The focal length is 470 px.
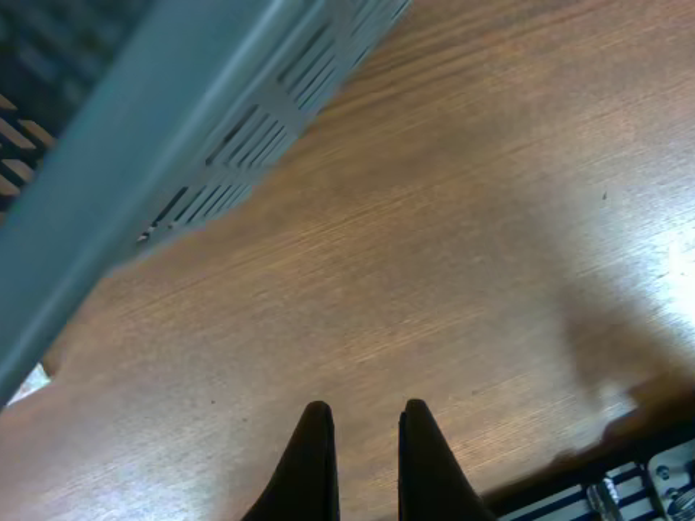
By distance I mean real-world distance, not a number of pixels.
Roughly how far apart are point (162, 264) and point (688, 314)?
0.405 m

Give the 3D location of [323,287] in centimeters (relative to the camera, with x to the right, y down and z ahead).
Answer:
(-1.7, 2.0, 35.8)

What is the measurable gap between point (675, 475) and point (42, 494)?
49.7 cm

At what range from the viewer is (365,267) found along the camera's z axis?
0.354 m

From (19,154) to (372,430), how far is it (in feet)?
0.968

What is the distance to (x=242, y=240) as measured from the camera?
14.11 inches

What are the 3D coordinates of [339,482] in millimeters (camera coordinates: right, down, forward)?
(-6, 179, 379)

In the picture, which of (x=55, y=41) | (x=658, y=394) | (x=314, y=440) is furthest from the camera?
(x=658, y=394)

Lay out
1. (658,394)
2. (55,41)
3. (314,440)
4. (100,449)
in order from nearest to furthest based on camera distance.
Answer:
(314,440) < (55,41) < (658,394) < (100,449)

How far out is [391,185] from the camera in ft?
1.131

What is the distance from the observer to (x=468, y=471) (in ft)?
1.212

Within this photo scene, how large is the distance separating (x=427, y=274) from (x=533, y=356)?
106 mm

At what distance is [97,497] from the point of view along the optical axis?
395mm

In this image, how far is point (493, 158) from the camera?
33.7 cm

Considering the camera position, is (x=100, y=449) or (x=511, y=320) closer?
(x=511, y=320)

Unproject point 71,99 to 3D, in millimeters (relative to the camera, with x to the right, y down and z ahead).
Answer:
(-178, -105, 321)

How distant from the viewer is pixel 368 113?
339 mm

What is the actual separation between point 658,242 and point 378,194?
21.6 cm

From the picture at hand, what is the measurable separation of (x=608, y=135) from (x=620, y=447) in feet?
0.813

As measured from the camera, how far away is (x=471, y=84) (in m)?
0.331

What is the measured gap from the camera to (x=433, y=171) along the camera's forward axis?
13.43 inches

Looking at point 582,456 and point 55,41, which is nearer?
point 55,41

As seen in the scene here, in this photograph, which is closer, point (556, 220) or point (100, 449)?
point (556, 220)
